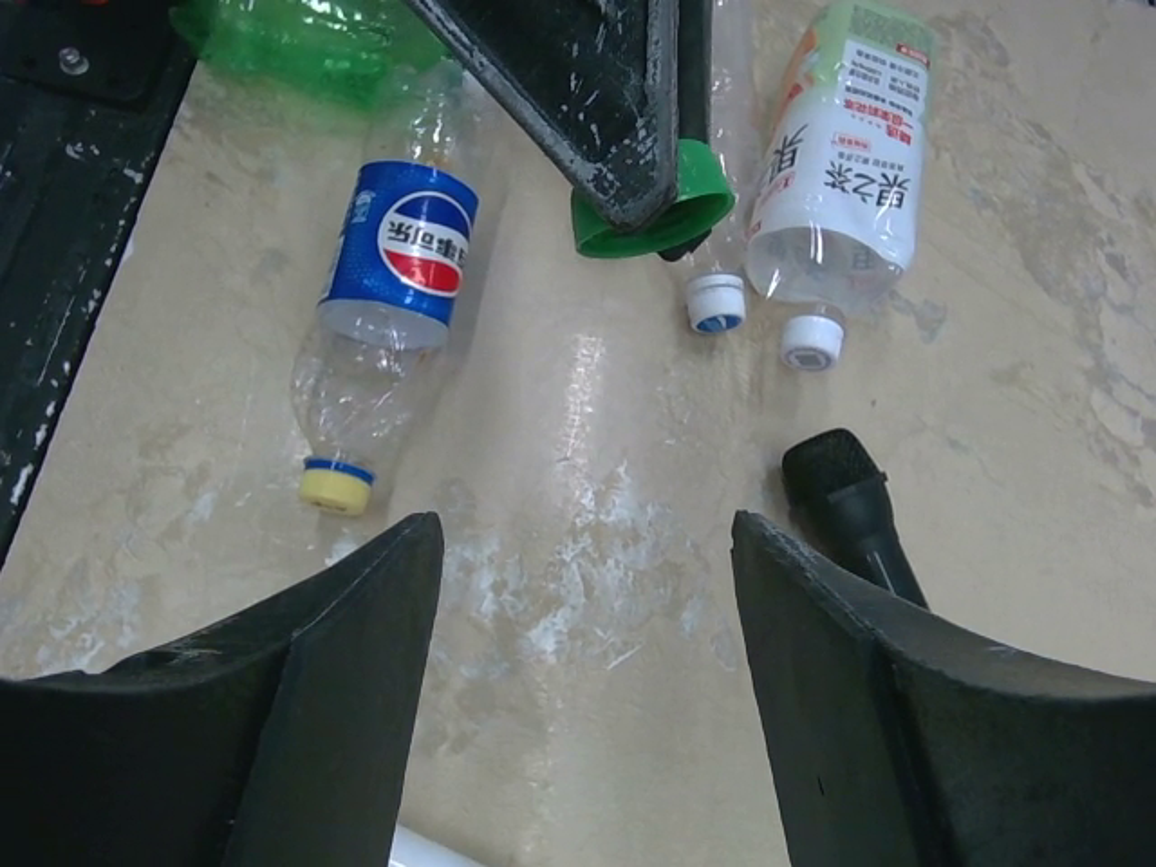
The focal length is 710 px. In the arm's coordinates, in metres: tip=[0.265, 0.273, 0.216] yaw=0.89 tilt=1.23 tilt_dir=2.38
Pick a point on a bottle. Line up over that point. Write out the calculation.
Bottle: at (833, 215)
Where the gripper would land: (501, 624)
Gap right in the image ≈ 0.152 m
Gap up in the image ≈ 0.195 m
Image right, in the arm's axes = (cos(yaw), sin(yaw)) = (cos(0.89), sin(0.89)) = (0.629, 0.777)
Image up, in the arm's axes = (-sin(yaw), cos(yaw)) = (-0.777, 0.629)
Move = gap right * image right + gap up * image up = 0.152 * (0.629, 0.777) + 0.195 * (-0.777, 0.629) = (-0.056, 0.241) m
Goal = tip + move = (0.265, 0.273) + (-0.056, 0.241) = (0.209, 0.514) m
Distance to move = sqrt((-0.056)^2 + 0.241^2) = 0.247 m
Lined up to begin with (within 0.02 m)? 0.247 >= 0.02, so no
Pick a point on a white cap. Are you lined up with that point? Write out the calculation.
White cap: at (716, 302)
Where the gripper would land: (501, 624)
Gap right in the image ≈ 0.104 m
Gap up in the image ≈ 0.164 m
Image right, in the arm's axes = (cos(yaw), sin(yaw)) = (cos(0.89), sin(0.89)) = (0.629, 0.777)
Image up, in the arm's axes = (-sin(yaw), cos(yaw)) = (-0.777, 0.629)
Move = gap right * image right + gap up * image up = 0.104 * (0.629, 0.777) + 0.164 * (-0.777, 0.629) = (-0.062, 0.184) m
Goal = tip + move = (0.265, 0.273) + (-0.062, 0.184) = (0.203, 0.457) m
Distance to move = sqrt((-0.062)^2 + 0.184^2) = 0.194 m
Lined up (within 0.02 m)? 0.194 >= 0.02, so no
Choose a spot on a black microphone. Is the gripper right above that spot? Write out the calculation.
Black microphone: at (837, 488)
Where the gripper would land: (501, 624)
Gap right in the image ≈ 0.154 m
Gap up in the image ≈ 0.062 m
Image right, in the arm's axes = (cos(yaw), sin(yaw)) = (cos(0.89), sin(0.89)) = (0.629, 0.777)
Image up, in the arm's axes = (-sin(yaw), cos(yaw)) = (-0.777, 0.629)
Move = gap right * image right + gap up * image up = 0.154 * (0.629, 0.777) + 0.062 * (-0.777, 0.629) = (0.049, 0.159) m
Goal = tip + move = (0.265, 0.273) + (0.049, 0.159) = (0.314, 0.432) m
Distance to move = sqrt(0.049^2 + 0.159^2) = 0.166 m
Lined up (within 0.02 m)? 0.166 >= 0.02, so no
